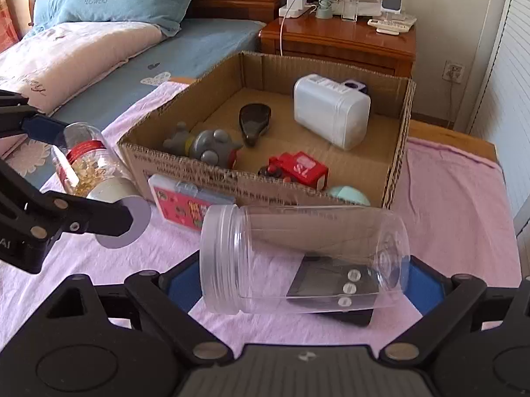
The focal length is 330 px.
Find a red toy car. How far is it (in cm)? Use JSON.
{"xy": [299, 168], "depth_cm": 30.1}
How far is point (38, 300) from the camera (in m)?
0.219
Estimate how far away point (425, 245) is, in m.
0.291
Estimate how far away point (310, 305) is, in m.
0.117
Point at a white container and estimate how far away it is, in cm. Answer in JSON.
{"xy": [331, 109], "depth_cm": 34.2}
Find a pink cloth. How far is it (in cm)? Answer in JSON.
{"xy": [452, 204], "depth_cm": 33.0}
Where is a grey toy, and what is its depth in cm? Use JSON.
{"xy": [212, 147], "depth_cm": 30.9}
